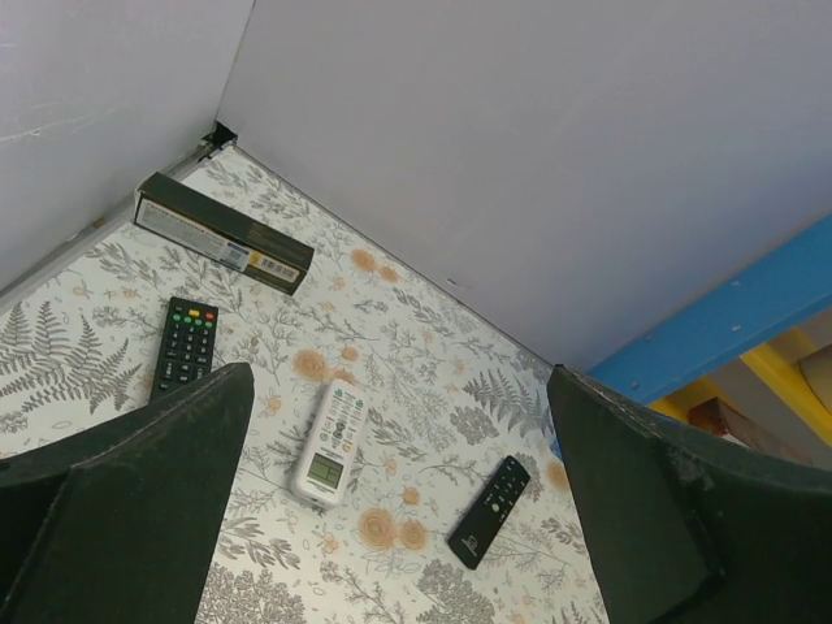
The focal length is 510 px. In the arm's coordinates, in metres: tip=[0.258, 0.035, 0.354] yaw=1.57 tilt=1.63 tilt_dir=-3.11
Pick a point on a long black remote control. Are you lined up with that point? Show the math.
Long black remote control: at (186, 351)
Going straight down, the gripper lands at: (147, 616)
Error right in the image ≈ -0.040 m (as if seen from straight overhead; perspective puts the point's pixel right of the landing spot)
Error up in the image ≈ 0.207 m
Image right, in the arm's axes = (cos(yaw), sin(yaw)) = (cos(1.57), sin(1.57)) = (0.001, 1.000)
Image up, in the arm's axes = (-sin(yaw), cos(yaw)) = (-1.000, 0.001)
Move = error right × image right + error up × image up = -0.040 × (0.001, 1.000) + 0.207 × (-1.000, 0.001) = (-0.207, -0.040) m
Goal = tip + move = (0.258, 0.035) + (-0.207, -0.040) = (0.051, -0.005) m
Distance to move = √((-0.207)² + (-0.040)²) = 0.211 m
Lined up (within 0.02 m)? 0.211 ≥ 0.02, so no
